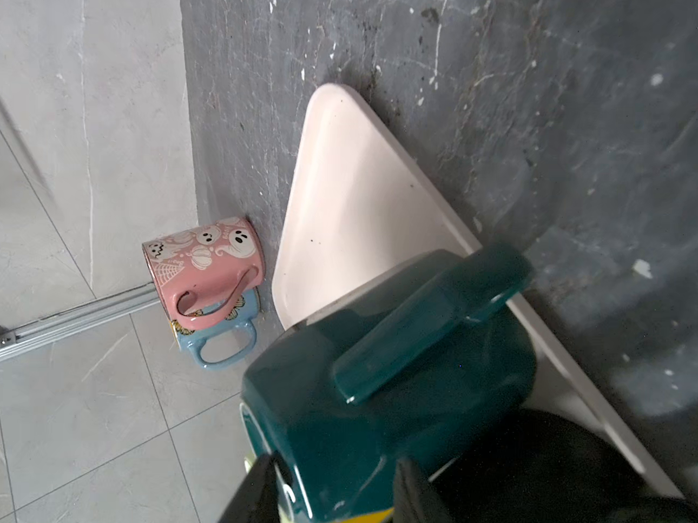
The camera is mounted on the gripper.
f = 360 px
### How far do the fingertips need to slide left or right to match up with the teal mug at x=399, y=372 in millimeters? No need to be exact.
The left-right offset of the teal mug at x=399, y=372 with respect to the end effector is 25 millimetres right.

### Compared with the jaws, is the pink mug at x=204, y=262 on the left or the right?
From the hand's current position, the pink mug at x=204, y=262 is to the left.

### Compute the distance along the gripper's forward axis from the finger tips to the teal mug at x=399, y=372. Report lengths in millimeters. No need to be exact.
The gripper's remaining advance to be level with the teal mug at x=399, y=372 is 38 millimetres.

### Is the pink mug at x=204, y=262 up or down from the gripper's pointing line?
For pointing at the pink mug at x=204, y=262, the required vertical shift in the tool frame is down.

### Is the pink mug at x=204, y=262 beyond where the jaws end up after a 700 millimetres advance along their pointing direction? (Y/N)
N

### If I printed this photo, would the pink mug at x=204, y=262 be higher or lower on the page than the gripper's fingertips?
The pink mug at x=204, y=262 is higher in the photo.

